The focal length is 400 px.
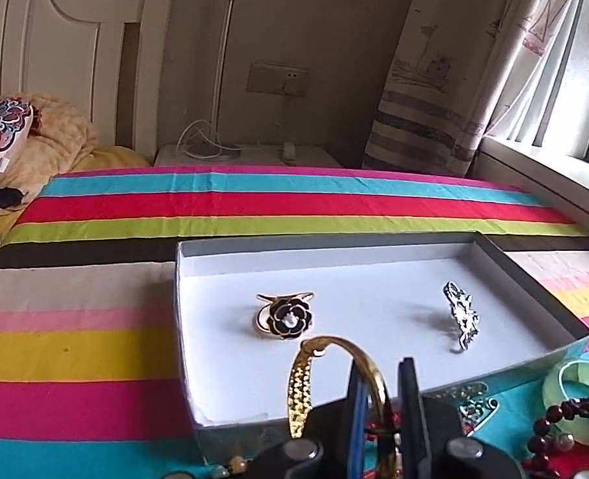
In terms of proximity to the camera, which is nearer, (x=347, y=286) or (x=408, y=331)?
(x=408, y=331)

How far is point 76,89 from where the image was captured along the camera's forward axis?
97.9 centimetres

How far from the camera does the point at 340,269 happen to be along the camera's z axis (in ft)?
1.134

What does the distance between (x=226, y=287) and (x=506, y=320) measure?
9.22 inches

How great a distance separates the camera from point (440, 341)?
0.274m

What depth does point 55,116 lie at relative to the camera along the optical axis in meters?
0.901

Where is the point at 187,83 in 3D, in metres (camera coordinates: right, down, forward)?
(-0.328, -0.452, 1.087)

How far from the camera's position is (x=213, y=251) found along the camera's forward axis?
31.4 centimetres

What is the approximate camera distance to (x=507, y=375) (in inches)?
8.53

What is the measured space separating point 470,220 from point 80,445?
1.633 ft

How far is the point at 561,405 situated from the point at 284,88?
114.6 cm

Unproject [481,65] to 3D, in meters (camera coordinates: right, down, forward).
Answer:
(0.407, -0.415, 0.793)

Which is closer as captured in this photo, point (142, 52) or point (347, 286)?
point (347, 286)

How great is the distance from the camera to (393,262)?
0.366m

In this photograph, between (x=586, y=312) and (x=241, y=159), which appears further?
(x=241, y=159)

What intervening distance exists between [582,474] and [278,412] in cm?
17.7

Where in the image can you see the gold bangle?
(314, 365)

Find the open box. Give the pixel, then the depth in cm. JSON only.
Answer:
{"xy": [527, 288], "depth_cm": 31.6}

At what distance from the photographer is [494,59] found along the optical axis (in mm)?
695
